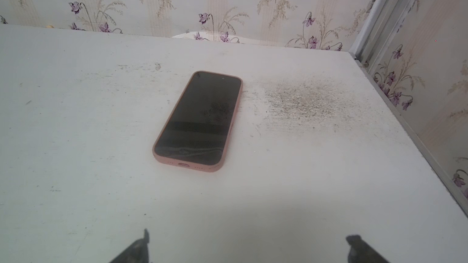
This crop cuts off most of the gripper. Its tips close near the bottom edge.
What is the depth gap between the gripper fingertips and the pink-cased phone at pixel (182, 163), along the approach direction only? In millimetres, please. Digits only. 114
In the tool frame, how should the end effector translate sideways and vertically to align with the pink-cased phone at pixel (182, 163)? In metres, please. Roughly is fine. 0.07 to the left, then 0.03 down
